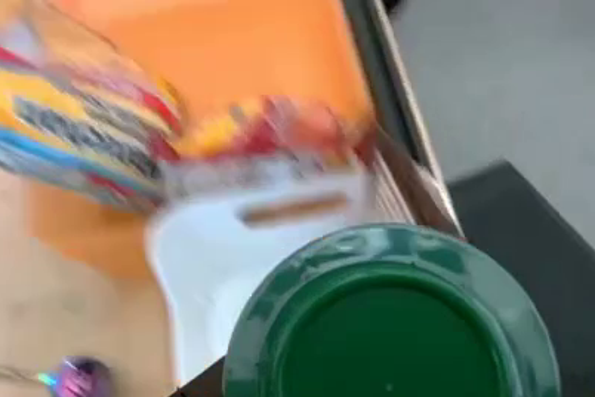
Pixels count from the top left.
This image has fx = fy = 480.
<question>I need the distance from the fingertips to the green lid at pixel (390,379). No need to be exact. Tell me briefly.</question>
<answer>About 5 cm from the green lid at pixel (390,379).</answer>
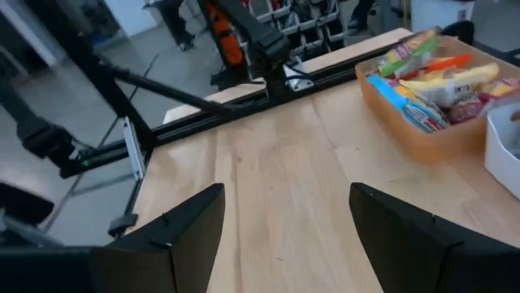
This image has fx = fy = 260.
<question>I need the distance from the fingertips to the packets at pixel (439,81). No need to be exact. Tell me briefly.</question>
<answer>About 40 cm from the packets at pixel (439,81).</answer>
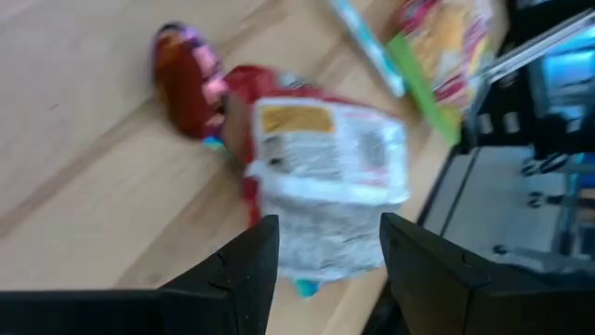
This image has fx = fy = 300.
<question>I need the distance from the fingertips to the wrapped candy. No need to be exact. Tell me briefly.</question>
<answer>About 8 cm from the wrapped candy.</answer>
